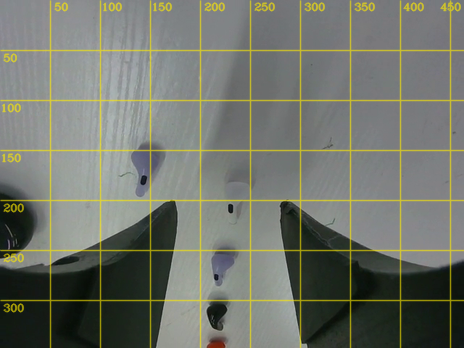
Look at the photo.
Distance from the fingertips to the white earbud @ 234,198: 34 mm.
